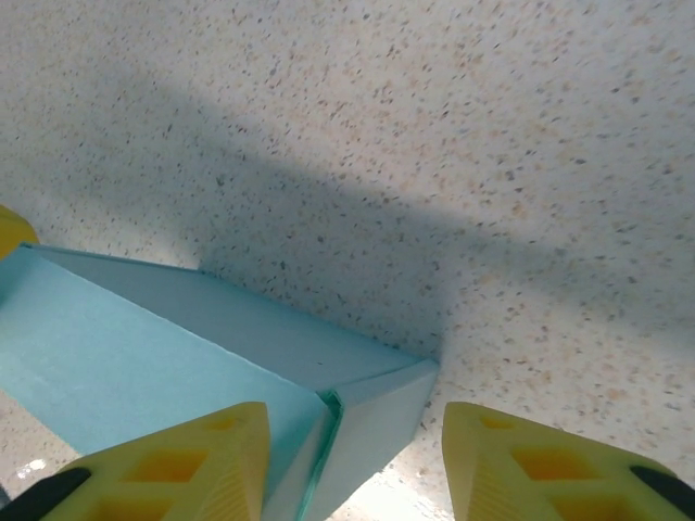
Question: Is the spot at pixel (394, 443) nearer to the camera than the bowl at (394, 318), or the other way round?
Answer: Not in this picture.

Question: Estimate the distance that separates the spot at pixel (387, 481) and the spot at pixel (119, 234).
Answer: 238 millimeters.

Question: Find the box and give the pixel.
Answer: (130, 347)

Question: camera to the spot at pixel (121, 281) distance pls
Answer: 160 millimeters.

